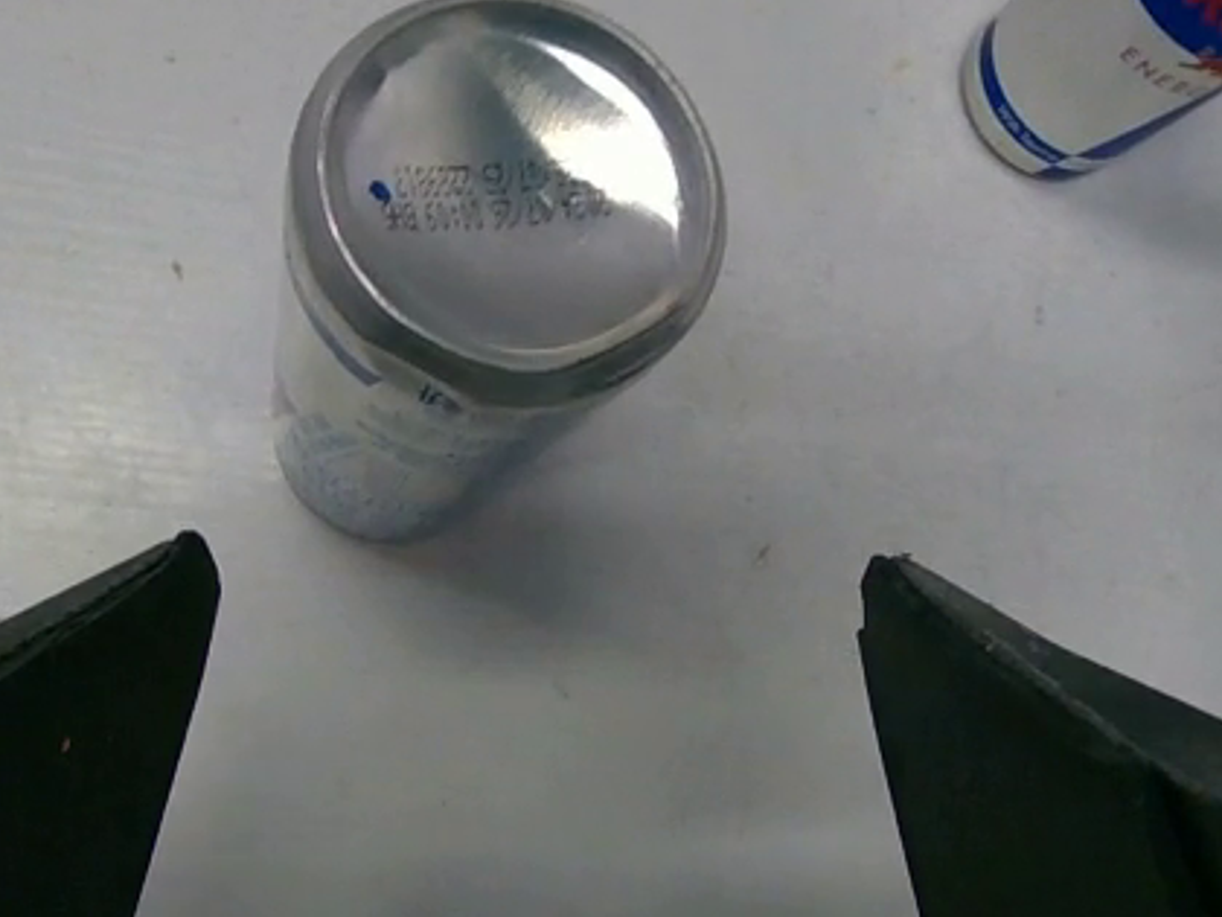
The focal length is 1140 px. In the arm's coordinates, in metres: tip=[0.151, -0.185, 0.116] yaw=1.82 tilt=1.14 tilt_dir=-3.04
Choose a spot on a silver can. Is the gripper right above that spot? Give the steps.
Silver can: pixel (507, 193)
Where the gripper would land: (400, 630)
Offset right in the image ~ -0.013 m, ignoring height (the point only appears right of the landing spot because of the viewpoint)
Offset up in the image ~ 0.038 m
Image right, in the arm's axes = (cos(yaw), sin(yaw)) = (cos(1.82), sin(1.82)) = (-0.247, 0.969)
Image up, in the arm's axes = (-sin(yaw), cos(yaw)) = (-0.969, -0.247)
Move = offset right * image right + offset up * image up = -0.013 * (-0.247, 0.969) + 0.038 * (-0.969, -0.247) = (-0.034, -0.022) m
Goal = tip + move = (0.151, -0.185) + (-0.034, -0.022) = (0.117, -0.207) m
Distance to move = sqrt((-0.034)**2 + (-0.022)**2) = 0.040 m
Lined up (within 0.02 m)? 0.040 >= 0.02, so no
